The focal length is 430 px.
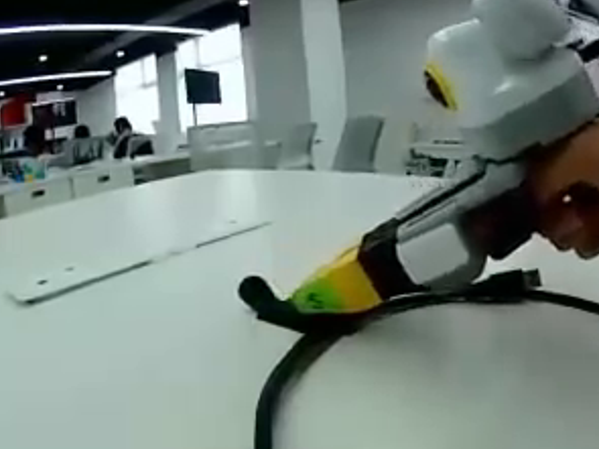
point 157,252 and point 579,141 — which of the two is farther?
point 157,252

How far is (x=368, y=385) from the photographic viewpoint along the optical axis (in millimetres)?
184

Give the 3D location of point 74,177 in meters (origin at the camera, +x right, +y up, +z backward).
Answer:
(-1.221, 0.278, -2.110)

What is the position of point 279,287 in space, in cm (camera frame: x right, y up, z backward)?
(-1.4, -4.5, -30.7)

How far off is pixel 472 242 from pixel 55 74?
684.9 centimetres

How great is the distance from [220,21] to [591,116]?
239.39 inches

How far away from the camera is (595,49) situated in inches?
6.94

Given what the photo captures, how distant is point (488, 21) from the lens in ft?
0.537

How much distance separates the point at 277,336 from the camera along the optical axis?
23.5 centimetres

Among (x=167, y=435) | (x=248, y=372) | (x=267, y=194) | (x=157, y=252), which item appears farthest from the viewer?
(x=267, y=194)

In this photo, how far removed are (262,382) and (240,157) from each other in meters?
2.515

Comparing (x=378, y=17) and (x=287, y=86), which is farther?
(x=378, y=17)

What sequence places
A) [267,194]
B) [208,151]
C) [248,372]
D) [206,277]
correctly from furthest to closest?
[208,151] > [267,194] > [206,277] > [248,372]

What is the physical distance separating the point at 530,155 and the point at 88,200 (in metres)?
0.869

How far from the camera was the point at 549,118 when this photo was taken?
16.2cm

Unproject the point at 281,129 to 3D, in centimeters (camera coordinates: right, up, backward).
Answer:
(-15.0, 83.5, -369.0)

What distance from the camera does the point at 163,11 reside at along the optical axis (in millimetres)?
4966

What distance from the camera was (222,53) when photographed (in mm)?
5517

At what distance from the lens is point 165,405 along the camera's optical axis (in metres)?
0.172

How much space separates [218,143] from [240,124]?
0.188 m

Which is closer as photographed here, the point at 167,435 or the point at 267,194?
the point at 167,435

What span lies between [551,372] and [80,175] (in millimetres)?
2404

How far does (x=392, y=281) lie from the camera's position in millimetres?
204
